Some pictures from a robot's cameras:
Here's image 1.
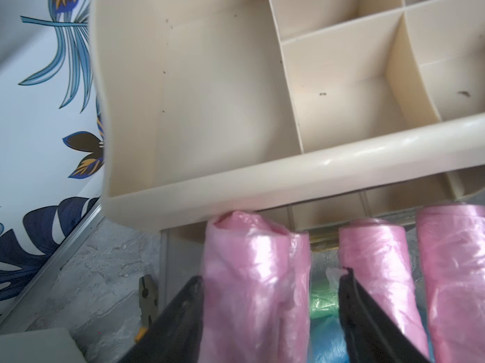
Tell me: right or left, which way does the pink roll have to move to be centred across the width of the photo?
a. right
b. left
b.

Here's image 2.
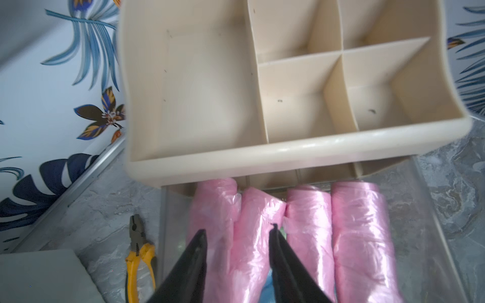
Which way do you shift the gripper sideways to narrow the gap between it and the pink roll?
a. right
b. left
a.

